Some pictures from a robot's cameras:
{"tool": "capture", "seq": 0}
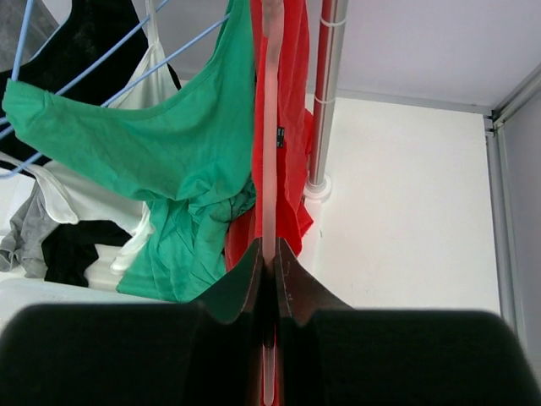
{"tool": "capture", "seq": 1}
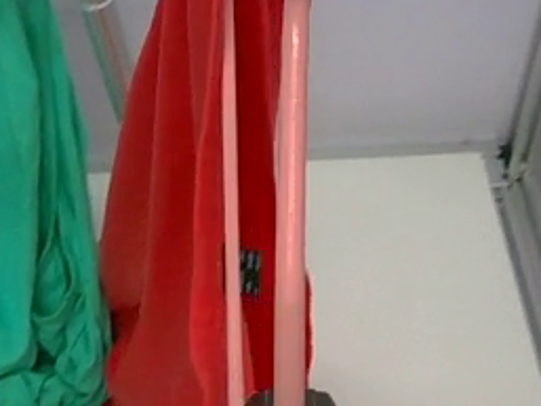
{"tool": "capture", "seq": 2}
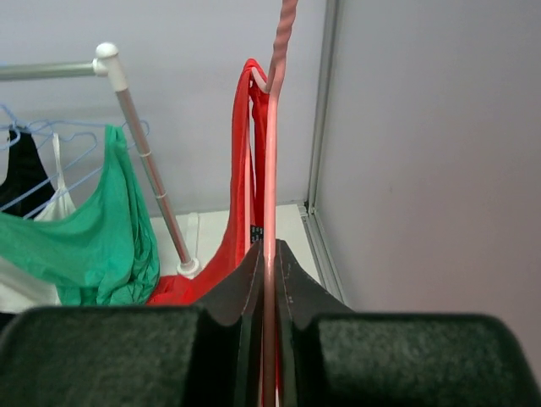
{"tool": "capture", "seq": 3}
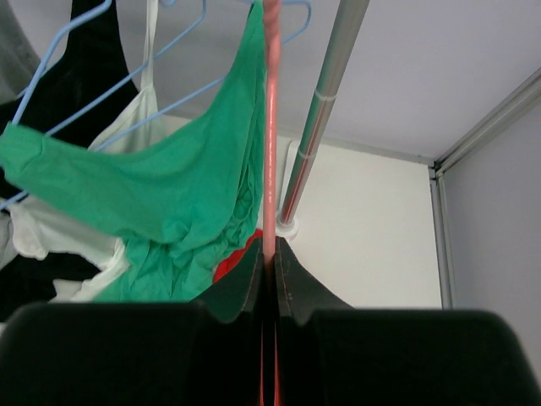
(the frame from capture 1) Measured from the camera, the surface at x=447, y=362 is 738 mm away.
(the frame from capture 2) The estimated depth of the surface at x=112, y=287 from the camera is 675 mm.
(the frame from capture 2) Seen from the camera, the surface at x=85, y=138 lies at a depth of 793 mm.
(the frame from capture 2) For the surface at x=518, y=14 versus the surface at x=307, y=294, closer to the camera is the surface at x=307, y=294.
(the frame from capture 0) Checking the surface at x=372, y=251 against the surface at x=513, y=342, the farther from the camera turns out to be the surface at x=372, y=251.
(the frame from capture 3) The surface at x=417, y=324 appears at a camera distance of 32 mm.
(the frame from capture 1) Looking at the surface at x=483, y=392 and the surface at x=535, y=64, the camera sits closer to the surface at x=483, y=392.
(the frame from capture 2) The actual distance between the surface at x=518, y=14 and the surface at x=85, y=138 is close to 839 mm.
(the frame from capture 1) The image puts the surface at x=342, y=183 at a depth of 901 mm.
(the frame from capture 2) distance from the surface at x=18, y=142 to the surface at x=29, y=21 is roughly 230 mm
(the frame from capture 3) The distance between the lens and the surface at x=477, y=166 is 671 mm.
